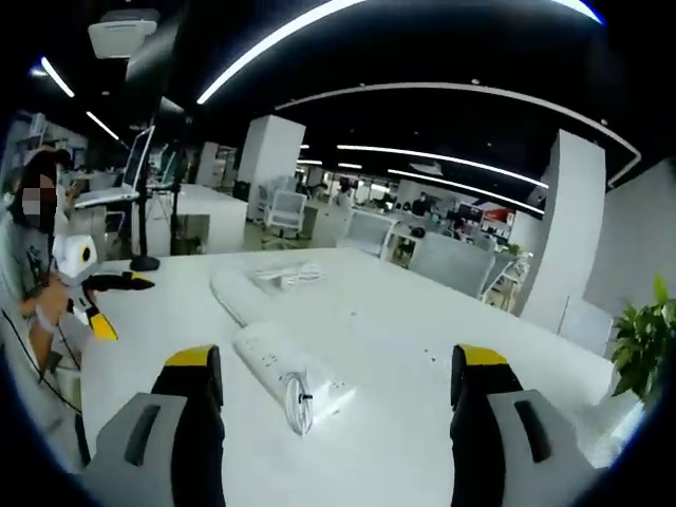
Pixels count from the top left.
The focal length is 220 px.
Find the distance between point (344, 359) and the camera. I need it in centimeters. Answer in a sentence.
In this image, the depth of point (344, 359) is roughly 36.7 centimeters.

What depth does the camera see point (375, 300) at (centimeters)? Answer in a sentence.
The range from the camera to point (375, 300) is 64.4 centimeters.

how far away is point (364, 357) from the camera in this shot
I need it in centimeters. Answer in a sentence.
Point (364, 357) is at a depth of 38.2 centimeters.

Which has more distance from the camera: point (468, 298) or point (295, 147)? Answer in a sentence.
Ranking point (295, 147) and point (468, 298) by depth, the farther comes out as point (295, 147).

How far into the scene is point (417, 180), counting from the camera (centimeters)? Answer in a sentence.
The camera sees point (417, 180) at a depth of 448.0 centimeters.

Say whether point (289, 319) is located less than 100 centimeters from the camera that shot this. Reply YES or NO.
YES

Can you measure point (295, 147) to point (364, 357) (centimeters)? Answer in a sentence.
The direct distance between point (295, 147) and point (364, 357) works out to 510.1 centimeters.

